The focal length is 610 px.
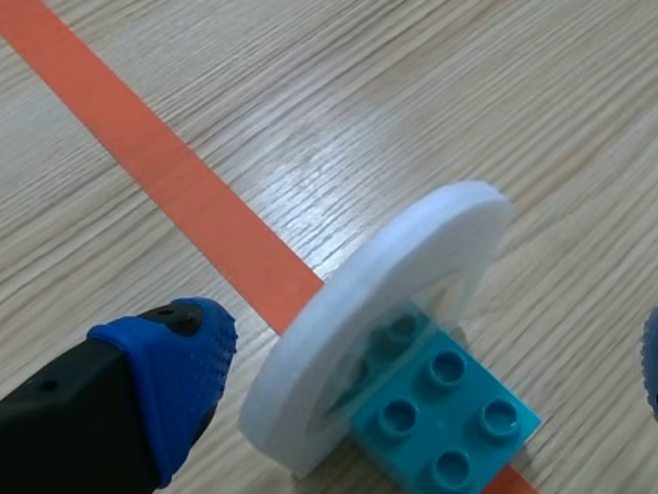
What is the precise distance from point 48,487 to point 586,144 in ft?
0.58

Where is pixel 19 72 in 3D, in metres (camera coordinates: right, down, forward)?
(-0.107, -0.060, 0.227)

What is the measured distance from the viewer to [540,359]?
157 mm

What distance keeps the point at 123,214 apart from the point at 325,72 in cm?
8.3

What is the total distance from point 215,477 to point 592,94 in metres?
0.17

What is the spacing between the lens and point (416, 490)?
0.13 meters

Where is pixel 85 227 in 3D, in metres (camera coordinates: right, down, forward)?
(-0.073, -0.005, 0.192)

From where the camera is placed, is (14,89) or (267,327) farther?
(14,89)

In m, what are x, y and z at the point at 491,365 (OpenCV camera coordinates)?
(0.044, 0.032, 0.158)

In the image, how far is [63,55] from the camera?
23.0cm

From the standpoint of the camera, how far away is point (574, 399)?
0.494ft

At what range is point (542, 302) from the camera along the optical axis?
0.543 ft

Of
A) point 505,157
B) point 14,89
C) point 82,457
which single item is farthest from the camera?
point 14,89

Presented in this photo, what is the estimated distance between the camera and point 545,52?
214mm

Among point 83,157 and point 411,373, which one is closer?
point 411,373

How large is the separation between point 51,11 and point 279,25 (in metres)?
0.09

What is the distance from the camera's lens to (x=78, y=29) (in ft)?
0.78

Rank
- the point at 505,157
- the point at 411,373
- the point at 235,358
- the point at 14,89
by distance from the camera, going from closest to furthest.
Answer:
the point at 411,373 → the point at 235,358 → the point at 505,157 → the point at 14,89

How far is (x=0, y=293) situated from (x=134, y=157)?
0.06 m

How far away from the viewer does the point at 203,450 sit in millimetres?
153

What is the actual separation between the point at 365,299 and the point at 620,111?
15.8cm

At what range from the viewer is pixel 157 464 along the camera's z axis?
0.334 ft

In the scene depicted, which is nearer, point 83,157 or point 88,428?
point 88,428
